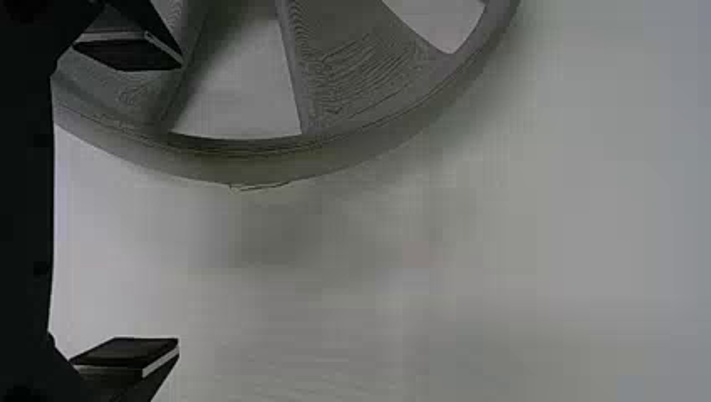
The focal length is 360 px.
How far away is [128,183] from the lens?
191 millimetres

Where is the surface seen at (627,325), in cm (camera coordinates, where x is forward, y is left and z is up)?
(20.7, -15.7, -7.0)

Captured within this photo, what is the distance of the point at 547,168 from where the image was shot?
21.7 cm

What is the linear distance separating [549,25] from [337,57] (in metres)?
0.147

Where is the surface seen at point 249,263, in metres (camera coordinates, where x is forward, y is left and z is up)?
(0.192, 0.058, -0.032)

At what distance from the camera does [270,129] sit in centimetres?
19.6

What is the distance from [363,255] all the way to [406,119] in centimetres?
7.8

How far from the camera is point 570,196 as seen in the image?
216 millimetres

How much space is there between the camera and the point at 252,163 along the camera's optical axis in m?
0.152

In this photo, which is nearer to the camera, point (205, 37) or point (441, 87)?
point (441, 87)

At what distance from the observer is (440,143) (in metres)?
0.213

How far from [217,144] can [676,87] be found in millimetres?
282

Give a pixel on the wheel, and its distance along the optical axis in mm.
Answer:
(361, 82), 188 mm

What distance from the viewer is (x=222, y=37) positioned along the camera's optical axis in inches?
7.92

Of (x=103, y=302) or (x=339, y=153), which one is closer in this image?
(x=339, y=153)

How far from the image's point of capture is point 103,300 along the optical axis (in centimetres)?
18.2

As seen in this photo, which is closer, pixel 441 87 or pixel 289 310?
pixel 441 87

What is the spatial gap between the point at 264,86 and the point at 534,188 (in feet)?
0.548
